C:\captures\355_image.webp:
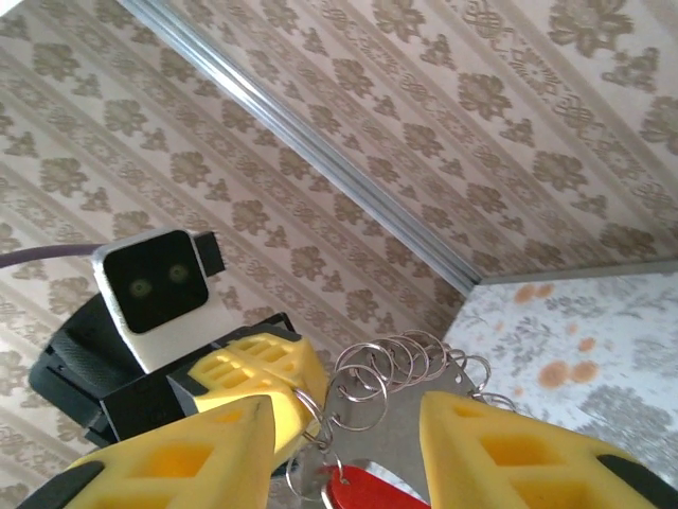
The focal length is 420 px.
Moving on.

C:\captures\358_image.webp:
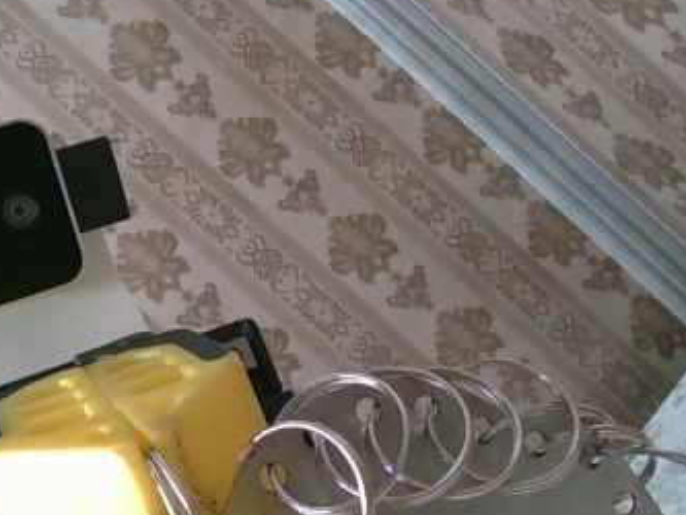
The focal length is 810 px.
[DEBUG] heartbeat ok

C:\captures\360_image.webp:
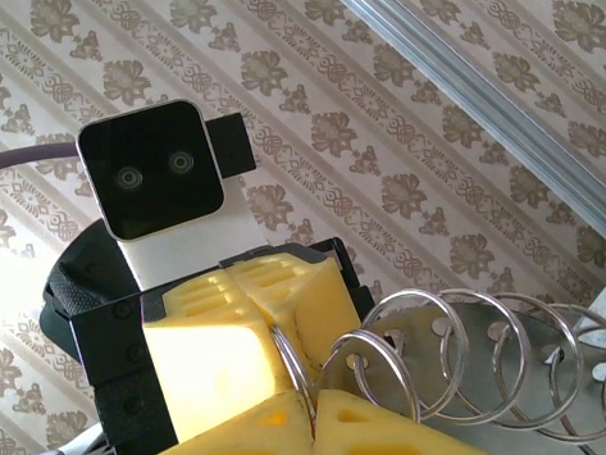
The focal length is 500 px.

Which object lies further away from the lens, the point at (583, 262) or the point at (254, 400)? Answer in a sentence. Checking the point at (583, 262) against the point at (254, 400), the farther from the camera turns out to be the point at (583, 262).
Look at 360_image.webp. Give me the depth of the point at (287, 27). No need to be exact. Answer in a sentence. Seen from the camera, the point at (287, 27) lies at a depth of 73 cm.
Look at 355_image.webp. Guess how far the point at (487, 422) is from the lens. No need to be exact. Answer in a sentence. The camera is separated from the point at (487, 422) by 7 cm.
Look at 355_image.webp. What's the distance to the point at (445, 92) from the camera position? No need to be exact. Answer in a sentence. In camera coordinates, the point at (445, 92) has a depth of 51 cm.
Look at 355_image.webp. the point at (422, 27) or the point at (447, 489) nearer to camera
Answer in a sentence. The point at (422, 27) and the point at (447, 489) differ in depth, and the closer of them is the point at (447, 489).
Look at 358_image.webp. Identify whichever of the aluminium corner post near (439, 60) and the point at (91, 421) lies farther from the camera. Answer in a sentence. For the aluminium corner post near (439, 60) versus the point at (91, 421), the deeper object is the aluminium corner post near (439, 60).
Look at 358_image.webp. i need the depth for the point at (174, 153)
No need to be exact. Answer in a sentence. From the lens, the point at (174, 153) is about 73 cm away.
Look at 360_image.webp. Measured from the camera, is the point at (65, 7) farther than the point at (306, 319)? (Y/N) Y.
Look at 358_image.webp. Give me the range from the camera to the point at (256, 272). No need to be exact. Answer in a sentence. The point at (256, 272) appears at a camera distance of 74 cm.
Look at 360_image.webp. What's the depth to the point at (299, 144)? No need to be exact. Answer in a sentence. Along the camera's viewing axis, the point at (299, 144) is 73 cm out.
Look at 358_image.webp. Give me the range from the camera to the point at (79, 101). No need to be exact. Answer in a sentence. The depth of the point at (79, 101) is 72 cm.
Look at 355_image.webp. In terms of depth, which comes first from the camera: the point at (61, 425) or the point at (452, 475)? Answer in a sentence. Of the point at (61, 425) and the point at (452, 475), nearest the camera position is the point at (452, 475).
